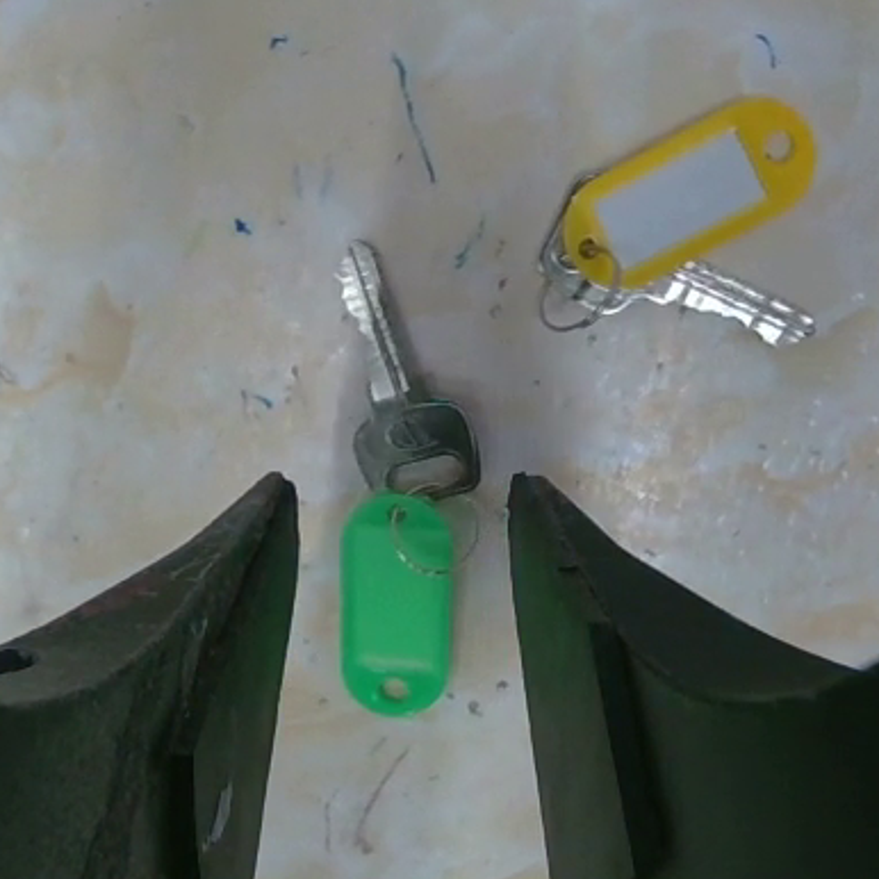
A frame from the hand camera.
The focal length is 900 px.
[request] An arm moving in from the image's left side grabs the first object it reaches horizontally. Which is it, the green tag at (397, 602) or the yellow tag at (686, 226)?
[reply] the green tag
[request] The arm sets a ruler down so it separates the green tag at (397, 602) from the yellow tag at (686, 226). Which side of the ruler is the green tag at (397, 602) on in the image, right or left?
[reply] left
